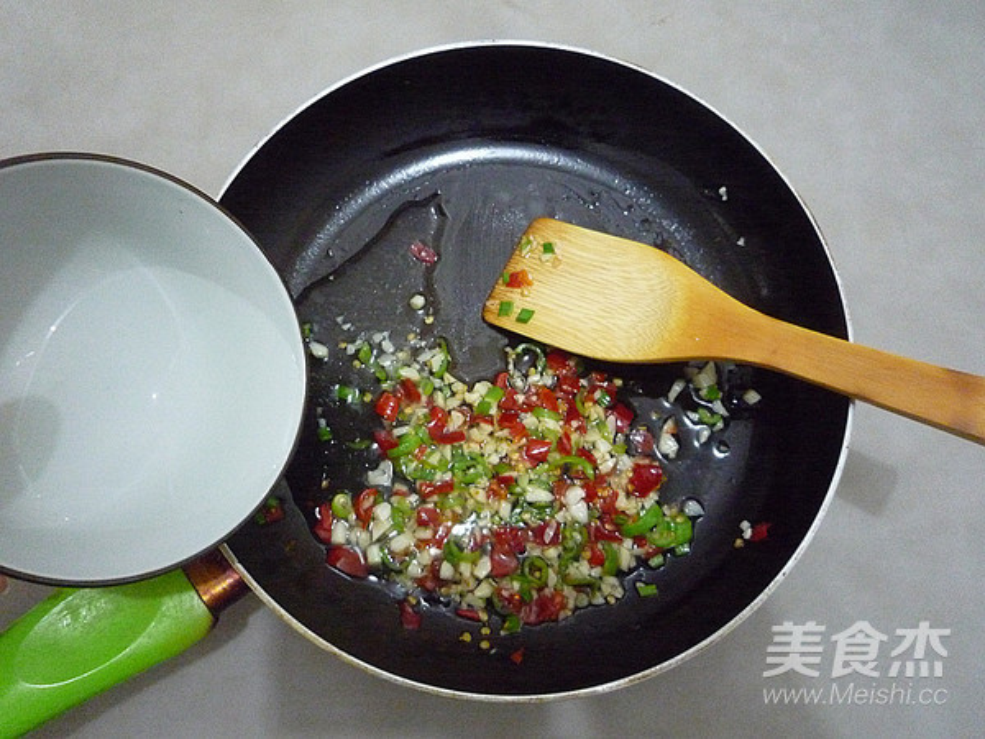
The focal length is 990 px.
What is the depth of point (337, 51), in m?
0.51
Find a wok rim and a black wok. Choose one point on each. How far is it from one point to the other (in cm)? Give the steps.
Wok rim: at (818, 513), depth ≈ 40.7 cm
Black wok: at (471, 212), depth ≈ 47.9 cm
Gap across the image ≈ 19.7 cm
Depth gap = 47.9 - 40.7 = 7.2 cm
Total distance = sqrt(gap across the image^2 + depth gap^2) = sqrt(19.7^2 + 7.2^2) = 21.0 cm
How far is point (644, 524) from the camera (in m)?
0.44
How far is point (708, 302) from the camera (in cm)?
42.3
